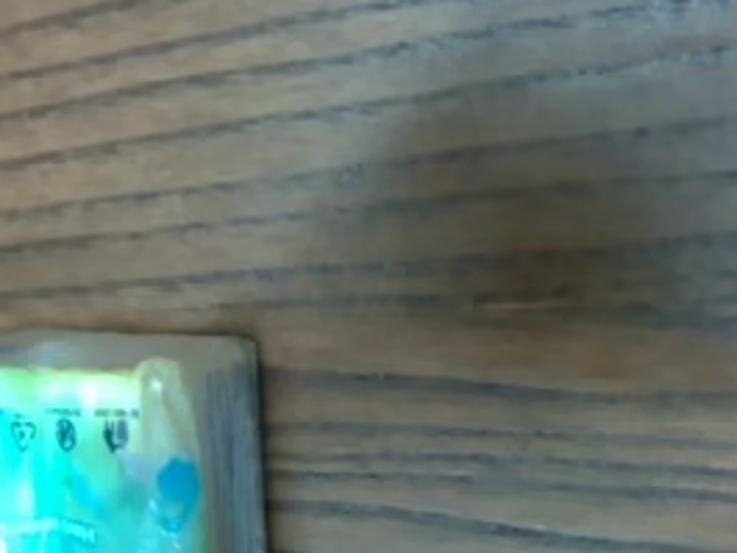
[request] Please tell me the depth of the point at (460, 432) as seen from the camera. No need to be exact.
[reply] It's roughly 14 centimeters from the lens.
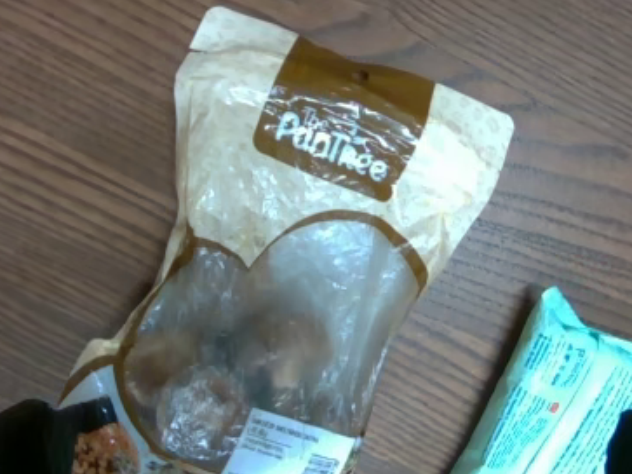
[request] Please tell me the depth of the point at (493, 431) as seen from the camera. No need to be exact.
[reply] It's roughly 26 centimeters from the lens.
